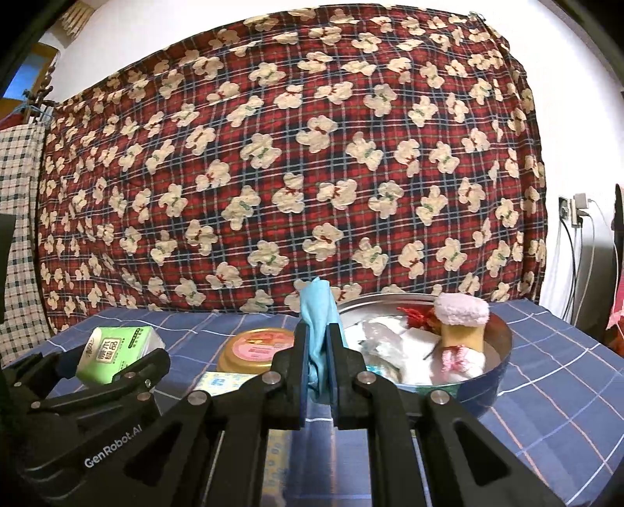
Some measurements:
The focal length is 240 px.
<question>From the camera's point of view, how much farther is the surface at (412, 191) than the thin blue cloth seen at (318, 312), in centimeters?</question>
<answer>31.8cm.</answer>
<question>If I'm looking through this camera, how far away is the surface at (320, 187), in centimeters?</question>
<answer>43.2cm.</answer>
<question>What's the z-distance of the surface at (302, 166) from the camera, in centimeters?</question>
<answer>41.7cm.</answer>
<question>Give me the range from the camera to the surface at (331, 165). I need it in centimeters.</question>
<answer>42.2cm.</answer>
<question>the camera and the surface at (252, 357) less than 10cm apart? Reply YES or NO.</question>
<answer>NO.</answer>
